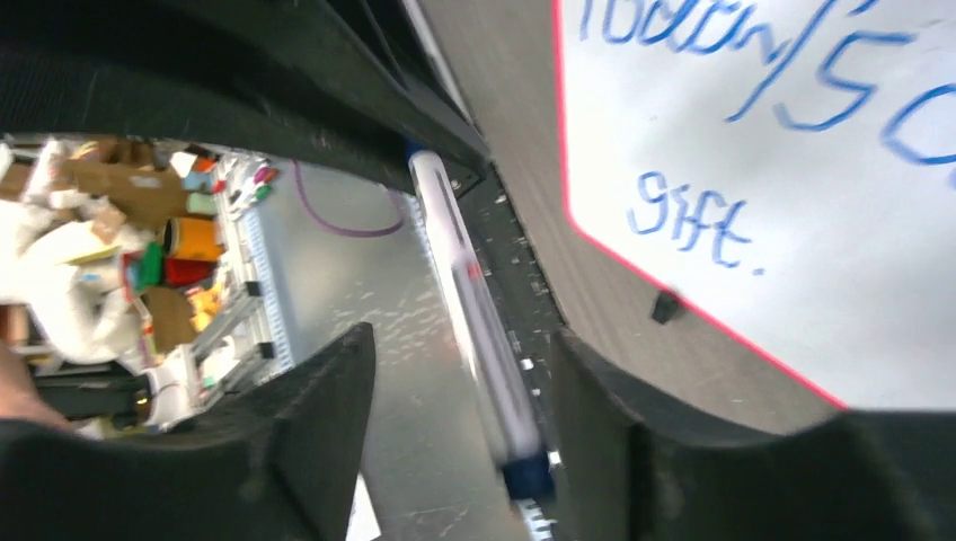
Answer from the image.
Q: How far do the arm's fingertips sit from the whiteboard at [758, 115]?
a) 0.20 meters
b) 0.43 meters
A: a
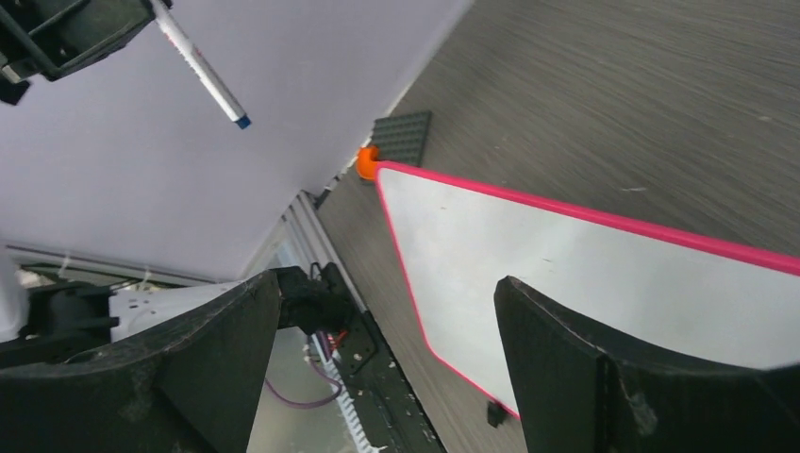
Q: How far do the arm's fingertips sit from the marker at [171, 28]?
a) 0.20 meters
b) 0.42 meters
A: a
